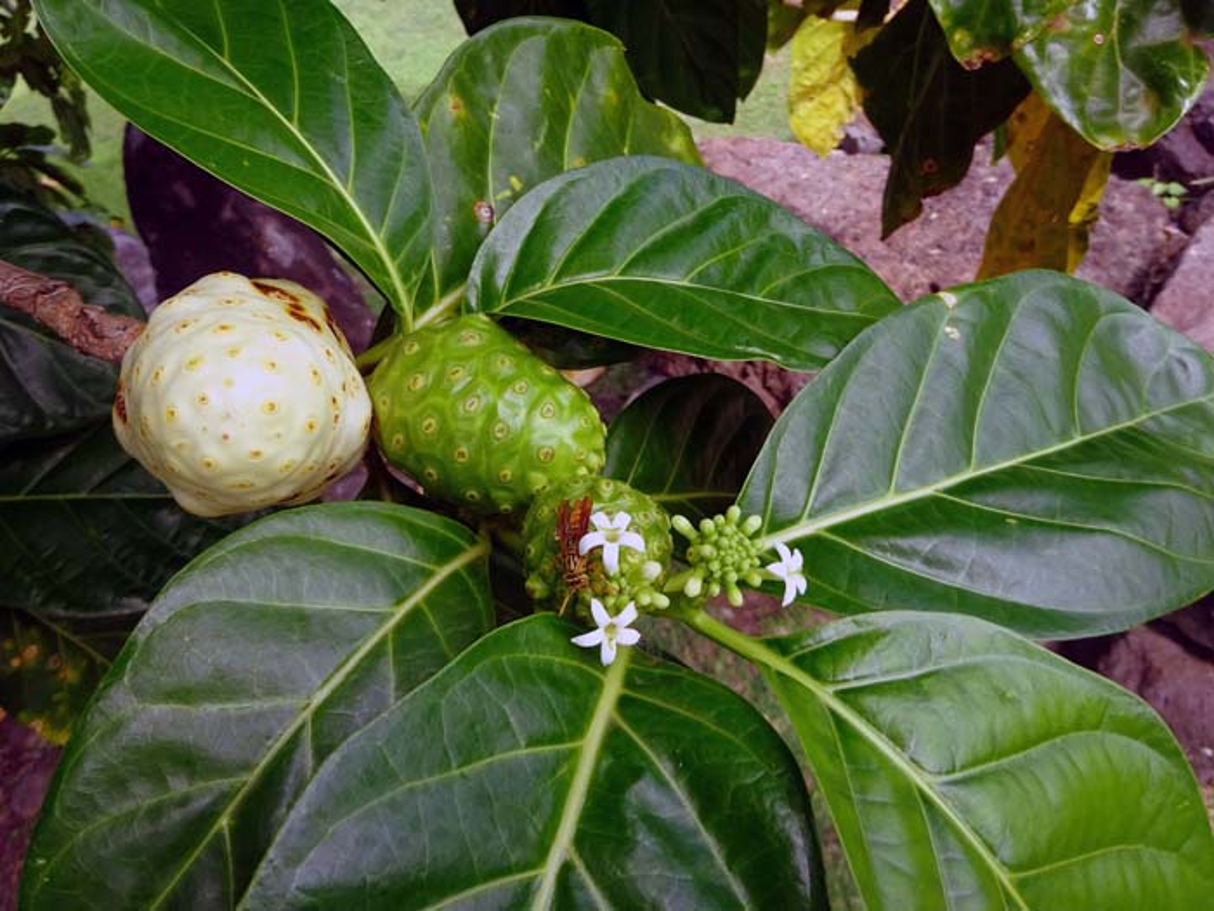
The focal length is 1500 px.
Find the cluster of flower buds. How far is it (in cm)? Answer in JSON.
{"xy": [732, 559], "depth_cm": 35.9}
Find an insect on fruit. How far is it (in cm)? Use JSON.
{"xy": [569, 545], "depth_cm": 34.3}
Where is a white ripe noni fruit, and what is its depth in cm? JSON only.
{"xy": [241, 396], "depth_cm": 32.7}
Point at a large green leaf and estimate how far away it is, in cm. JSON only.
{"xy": [552, 797], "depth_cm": 32.4}
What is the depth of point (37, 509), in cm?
47.7
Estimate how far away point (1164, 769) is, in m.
0.341
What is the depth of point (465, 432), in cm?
36.6
